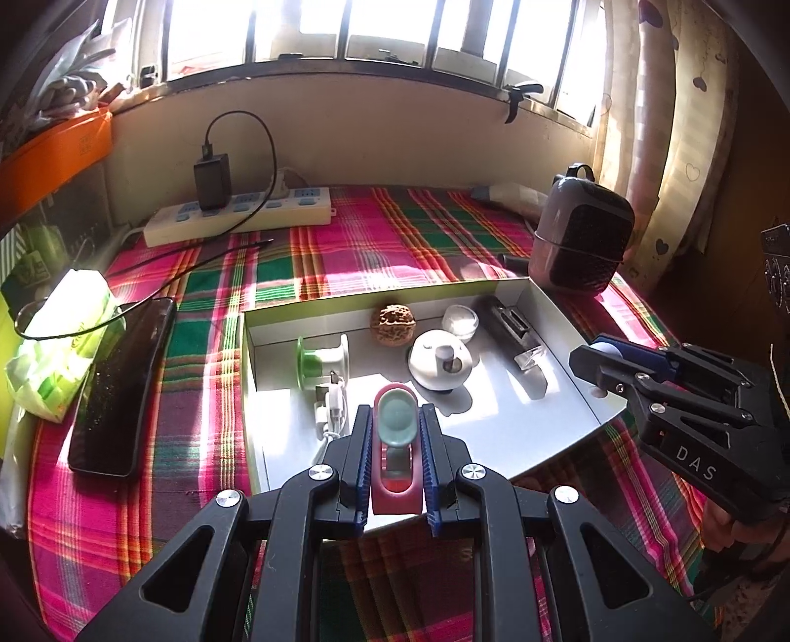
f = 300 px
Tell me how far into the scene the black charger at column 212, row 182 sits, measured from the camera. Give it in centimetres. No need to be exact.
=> 28 centimetres
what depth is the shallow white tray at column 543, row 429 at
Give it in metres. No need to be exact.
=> 0.19 metres
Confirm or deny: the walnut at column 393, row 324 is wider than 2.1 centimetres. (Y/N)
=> Y
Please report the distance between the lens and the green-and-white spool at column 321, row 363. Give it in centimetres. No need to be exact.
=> 17 centimetres
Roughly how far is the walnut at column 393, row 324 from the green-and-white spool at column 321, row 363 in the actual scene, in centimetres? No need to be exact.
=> 6 centimetres
